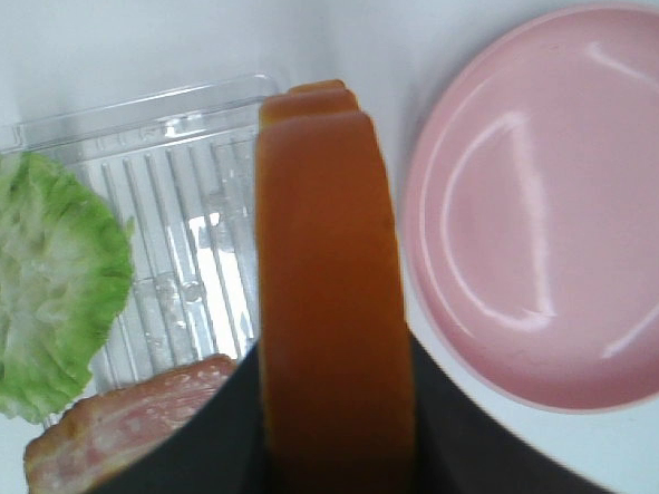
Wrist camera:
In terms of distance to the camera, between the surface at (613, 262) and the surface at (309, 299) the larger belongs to the surface at (613, 262).
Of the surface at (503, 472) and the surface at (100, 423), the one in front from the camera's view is the surface at (503, 472).
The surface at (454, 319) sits 0.30m from the camera.
